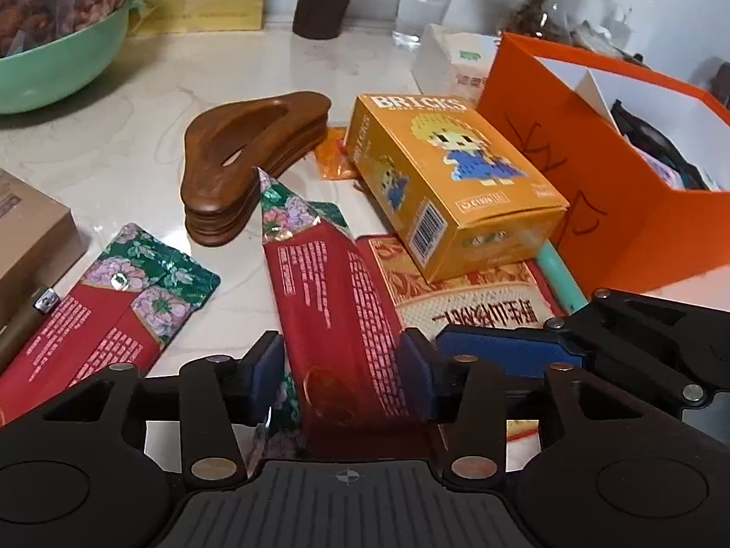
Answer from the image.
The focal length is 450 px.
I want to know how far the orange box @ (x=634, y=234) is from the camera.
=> About 18.6 cm from the camera.
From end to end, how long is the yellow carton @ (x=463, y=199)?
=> Around 13.0 cm, longest side.
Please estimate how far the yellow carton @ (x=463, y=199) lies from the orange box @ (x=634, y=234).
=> Estimated: 9.2 cm.
